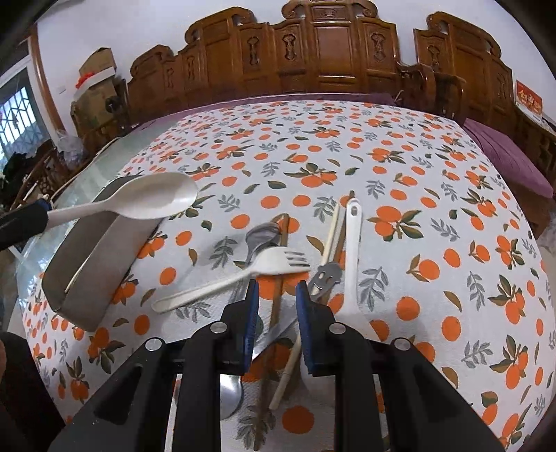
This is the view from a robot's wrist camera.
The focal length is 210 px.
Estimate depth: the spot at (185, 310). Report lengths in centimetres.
Maybe 16.7 centimetres.
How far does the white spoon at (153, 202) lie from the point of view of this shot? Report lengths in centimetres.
The white spoon at (153, 202) sits about 13.0 centimetres away.
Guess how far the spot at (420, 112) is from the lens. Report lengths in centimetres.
Maybe 40.2 centimetres.
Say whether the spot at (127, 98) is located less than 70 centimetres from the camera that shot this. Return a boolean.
false
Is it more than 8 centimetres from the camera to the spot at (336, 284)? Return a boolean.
true
